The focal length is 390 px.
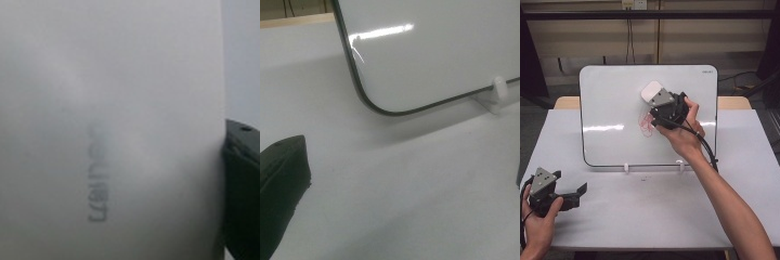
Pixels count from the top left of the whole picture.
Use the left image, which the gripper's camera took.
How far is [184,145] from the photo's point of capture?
91mm

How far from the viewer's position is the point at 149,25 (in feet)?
0.30

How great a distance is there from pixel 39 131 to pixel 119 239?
0.03 m

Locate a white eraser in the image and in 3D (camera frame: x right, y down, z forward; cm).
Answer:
(91, 85), at (-0.9, -1.0, 8.6)

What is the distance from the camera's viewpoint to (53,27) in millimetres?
85

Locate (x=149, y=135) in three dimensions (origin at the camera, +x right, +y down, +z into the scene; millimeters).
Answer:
(4, 1, 89)

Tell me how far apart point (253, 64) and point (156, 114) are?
5.9cm

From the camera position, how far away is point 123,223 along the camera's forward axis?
87 mm

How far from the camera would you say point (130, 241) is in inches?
3.43

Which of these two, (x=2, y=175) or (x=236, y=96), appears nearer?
(x=2, y=175)

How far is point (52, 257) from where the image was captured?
8.4 cm

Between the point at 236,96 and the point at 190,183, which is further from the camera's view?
the point at 236,96

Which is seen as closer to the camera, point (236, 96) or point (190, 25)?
point (190, 25)

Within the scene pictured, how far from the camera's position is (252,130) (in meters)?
0.10

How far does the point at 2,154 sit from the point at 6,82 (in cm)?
1.6

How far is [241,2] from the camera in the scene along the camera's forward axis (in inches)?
5.21

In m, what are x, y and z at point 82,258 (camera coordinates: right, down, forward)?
(-0.011, 0.028, 0.085)

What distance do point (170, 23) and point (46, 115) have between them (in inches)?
1.41
